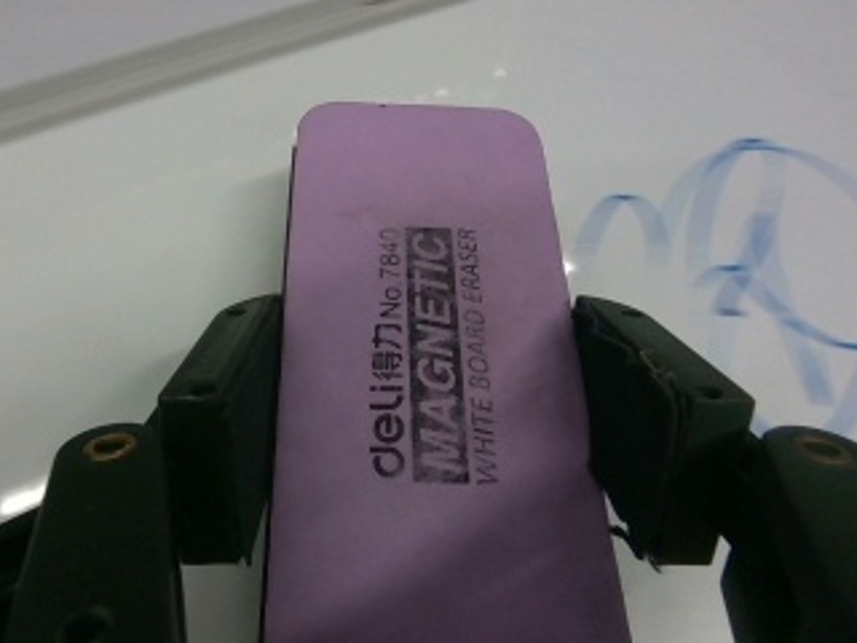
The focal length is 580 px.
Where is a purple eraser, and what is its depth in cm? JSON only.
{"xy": [440, 545], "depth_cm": 7.8}
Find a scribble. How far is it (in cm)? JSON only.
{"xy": [753, 277], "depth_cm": 14.1}
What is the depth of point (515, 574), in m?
0.077
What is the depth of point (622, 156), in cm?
15.6
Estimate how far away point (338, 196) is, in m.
0.100
